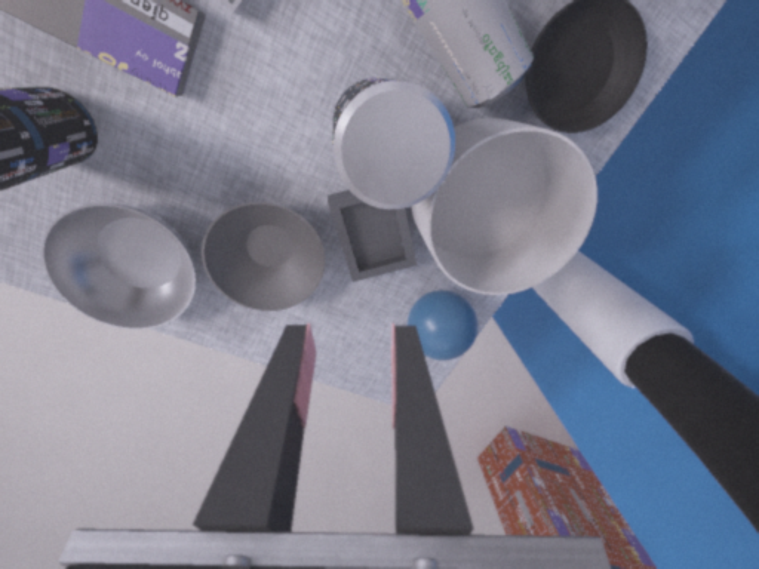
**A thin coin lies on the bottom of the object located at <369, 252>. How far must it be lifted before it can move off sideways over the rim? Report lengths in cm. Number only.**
1.1

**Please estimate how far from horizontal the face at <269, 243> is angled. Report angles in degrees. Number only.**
0

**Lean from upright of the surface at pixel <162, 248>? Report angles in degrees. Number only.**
90

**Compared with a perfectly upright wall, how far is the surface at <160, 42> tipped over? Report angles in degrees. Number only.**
90

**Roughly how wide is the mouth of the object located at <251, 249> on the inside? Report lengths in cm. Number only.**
9.5

